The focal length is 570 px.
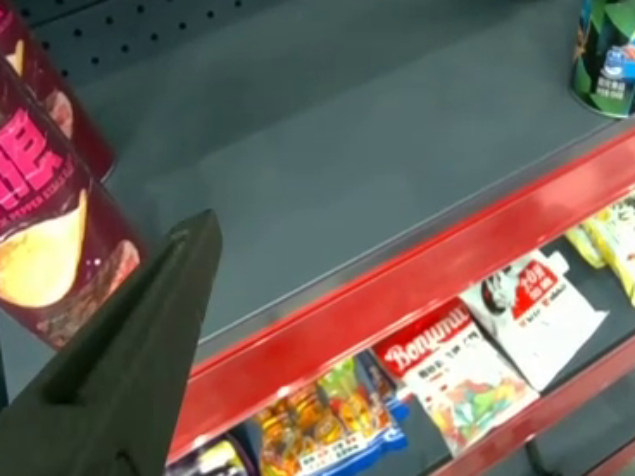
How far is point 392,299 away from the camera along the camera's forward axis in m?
0.304

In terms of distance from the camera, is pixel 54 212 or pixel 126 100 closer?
pixel 54 212

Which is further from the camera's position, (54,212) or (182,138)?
(182,138)

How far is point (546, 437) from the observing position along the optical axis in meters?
0.964

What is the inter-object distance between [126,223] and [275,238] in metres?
0.085

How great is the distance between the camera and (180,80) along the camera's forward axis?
1.496 feet

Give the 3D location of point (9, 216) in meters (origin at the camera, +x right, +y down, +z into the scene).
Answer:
(-0.106, -0.007, 0.214)

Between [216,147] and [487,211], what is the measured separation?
0.616ft

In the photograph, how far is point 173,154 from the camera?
15.66 inches

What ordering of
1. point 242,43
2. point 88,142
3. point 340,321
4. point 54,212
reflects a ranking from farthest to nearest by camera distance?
point 242,43 → point 88,142 → point 340,321 → point 54,212

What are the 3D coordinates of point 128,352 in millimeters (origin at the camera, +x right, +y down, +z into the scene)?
(-28, 18, 91)

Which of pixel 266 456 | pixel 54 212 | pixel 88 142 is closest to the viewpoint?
pixel 54 212

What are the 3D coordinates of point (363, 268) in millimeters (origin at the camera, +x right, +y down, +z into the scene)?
(25, 16, 298)

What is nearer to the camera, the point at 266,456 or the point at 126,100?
the point at 126,100

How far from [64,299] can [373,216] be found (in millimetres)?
157

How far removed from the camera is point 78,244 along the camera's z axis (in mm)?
237

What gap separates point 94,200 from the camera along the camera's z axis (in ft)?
0.797

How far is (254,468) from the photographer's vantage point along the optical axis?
633 millimetres

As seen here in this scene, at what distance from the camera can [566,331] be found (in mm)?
653

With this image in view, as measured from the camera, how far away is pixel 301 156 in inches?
14.46

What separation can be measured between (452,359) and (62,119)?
0.468m

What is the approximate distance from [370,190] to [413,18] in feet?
0.615

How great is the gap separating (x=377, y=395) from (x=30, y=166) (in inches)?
19.88
